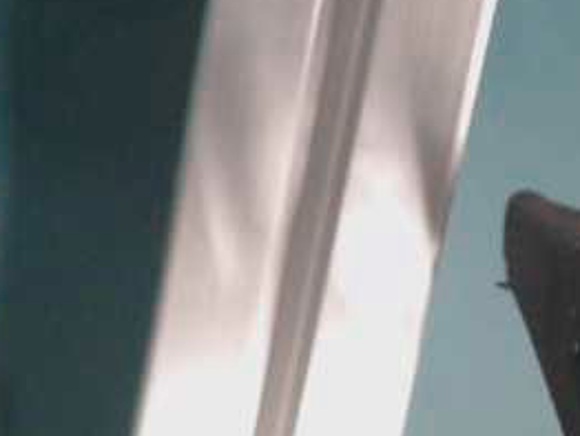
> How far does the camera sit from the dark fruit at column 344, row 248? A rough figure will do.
I can't spot any dark fruit.
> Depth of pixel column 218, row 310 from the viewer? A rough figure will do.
0.17 m from the camera.
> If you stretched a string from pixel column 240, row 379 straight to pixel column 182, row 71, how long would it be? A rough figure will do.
About 0.05 m apart.
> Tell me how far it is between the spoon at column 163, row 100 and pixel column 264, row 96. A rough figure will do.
This photo doesn't show any spoon.
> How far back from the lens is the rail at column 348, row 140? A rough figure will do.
About 0.16 m from the camera.
